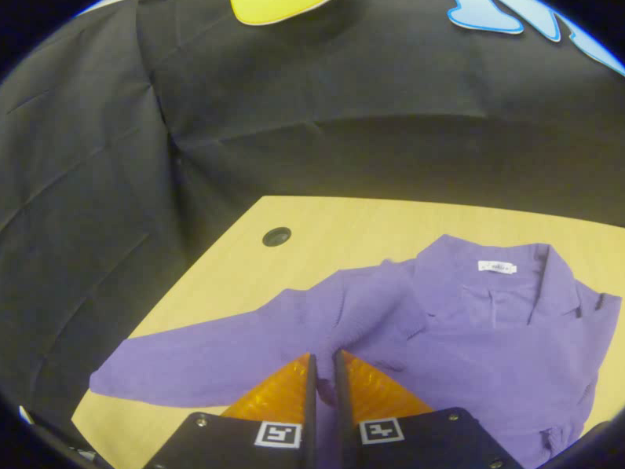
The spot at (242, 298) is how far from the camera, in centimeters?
33.2cm.
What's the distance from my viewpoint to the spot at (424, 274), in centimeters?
27.6cm.
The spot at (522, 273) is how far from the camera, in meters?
0.235m.
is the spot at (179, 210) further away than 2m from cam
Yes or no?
No.
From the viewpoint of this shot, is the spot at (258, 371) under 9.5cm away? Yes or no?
No.
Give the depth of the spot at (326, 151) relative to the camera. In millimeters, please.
465mm.
